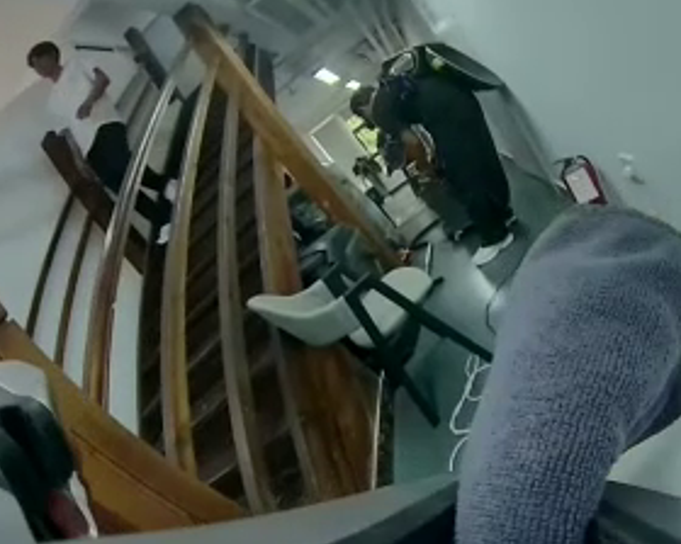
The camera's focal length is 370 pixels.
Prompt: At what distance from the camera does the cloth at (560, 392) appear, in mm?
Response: 67 mm

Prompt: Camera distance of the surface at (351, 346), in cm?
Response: 172 cm

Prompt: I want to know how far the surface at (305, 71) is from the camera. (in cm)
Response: 392 cm

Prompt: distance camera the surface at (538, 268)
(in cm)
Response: 10 cm

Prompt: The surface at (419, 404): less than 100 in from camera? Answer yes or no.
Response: Yes

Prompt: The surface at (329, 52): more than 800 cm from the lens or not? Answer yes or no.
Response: No

